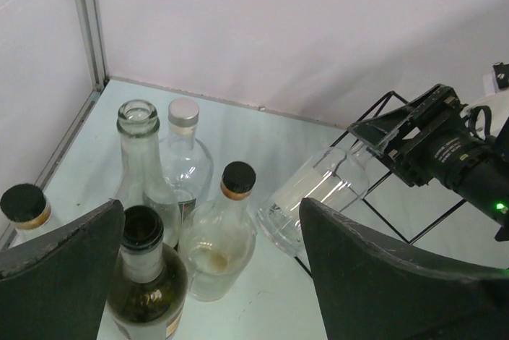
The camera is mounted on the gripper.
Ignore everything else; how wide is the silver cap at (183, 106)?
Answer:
30 millimeters
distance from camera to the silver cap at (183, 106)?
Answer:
332 millimeters
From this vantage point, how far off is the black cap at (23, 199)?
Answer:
220 millimeters
